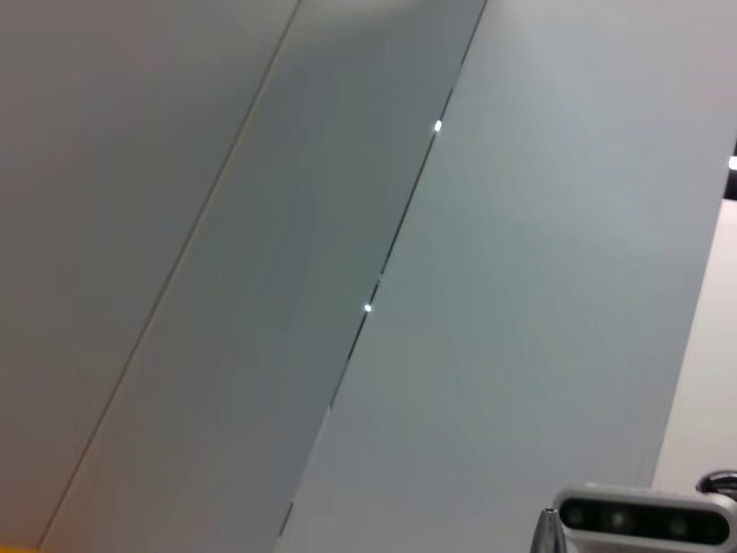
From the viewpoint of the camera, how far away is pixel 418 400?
91.8cm

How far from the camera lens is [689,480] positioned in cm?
250.5

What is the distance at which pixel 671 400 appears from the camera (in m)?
0.835

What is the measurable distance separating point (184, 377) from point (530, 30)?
0.760 metres

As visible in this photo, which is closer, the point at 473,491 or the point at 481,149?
the point at 473,491

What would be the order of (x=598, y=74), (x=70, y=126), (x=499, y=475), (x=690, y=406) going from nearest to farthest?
(x=70, y=126), (x=499, y=475), (x=598, y=74), (x=690, y=406)

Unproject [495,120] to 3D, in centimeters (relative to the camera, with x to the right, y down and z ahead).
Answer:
(19.8, -23.4, 103.4)

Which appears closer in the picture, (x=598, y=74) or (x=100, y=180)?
(x=100, y=180)

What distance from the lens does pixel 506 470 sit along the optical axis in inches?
33.71

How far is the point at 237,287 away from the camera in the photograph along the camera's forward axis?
0.686 meters

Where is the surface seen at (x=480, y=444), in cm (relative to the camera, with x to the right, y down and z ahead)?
(14.9, 20.5, 87.6)

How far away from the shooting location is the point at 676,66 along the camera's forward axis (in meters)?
0.985

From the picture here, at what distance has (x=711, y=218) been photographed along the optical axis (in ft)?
2.943

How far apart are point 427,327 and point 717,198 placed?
0.404 m

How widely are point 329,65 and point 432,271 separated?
0.349 metres

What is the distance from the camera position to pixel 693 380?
2644 mm

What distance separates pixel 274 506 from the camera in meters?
0.878

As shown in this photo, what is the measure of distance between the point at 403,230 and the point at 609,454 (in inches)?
15.79

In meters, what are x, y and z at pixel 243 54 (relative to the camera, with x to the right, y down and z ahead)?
(-0.101, -0.194, 0.610)

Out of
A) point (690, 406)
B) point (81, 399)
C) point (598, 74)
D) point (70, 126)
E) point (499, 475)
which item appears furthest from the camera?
point (690, 406)

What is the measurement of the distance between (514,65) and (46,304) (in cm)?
79.9

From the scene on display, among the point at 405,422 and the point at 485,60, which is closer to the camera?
the point at 405,422

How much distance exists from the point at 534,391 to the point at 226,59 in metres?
0.547
